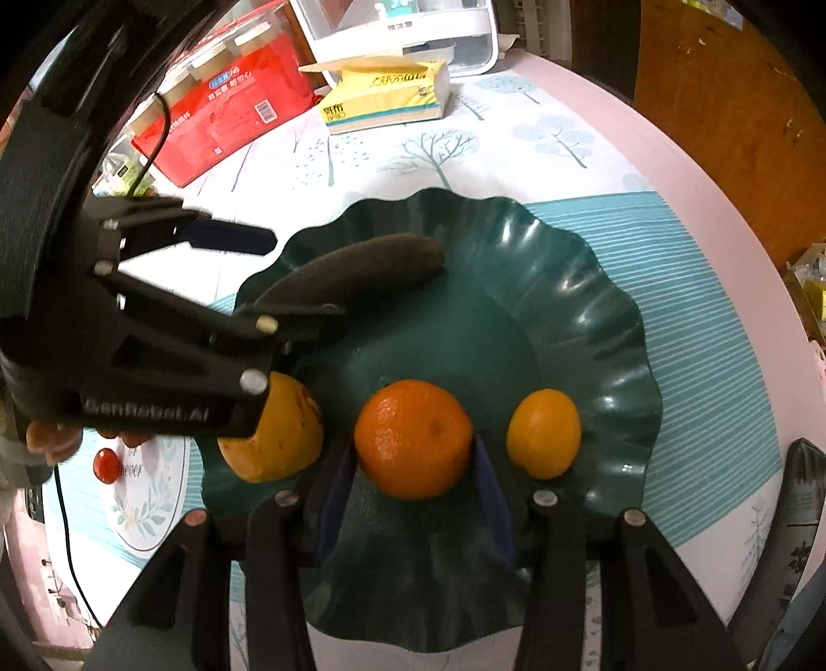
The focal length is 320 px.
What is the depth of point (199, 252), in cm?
26.3
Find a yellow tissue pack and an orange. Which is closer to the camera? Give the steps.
Yellow tissue pack: at (380, 89), depth: about 23.2 cm
Orange: at (414, 432), depth: about 10.1 cm
Compare the depths: 10.1 < 23.2
Closer: orange
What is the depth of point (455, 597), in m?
0.100
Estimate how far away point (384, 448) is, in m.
0.100
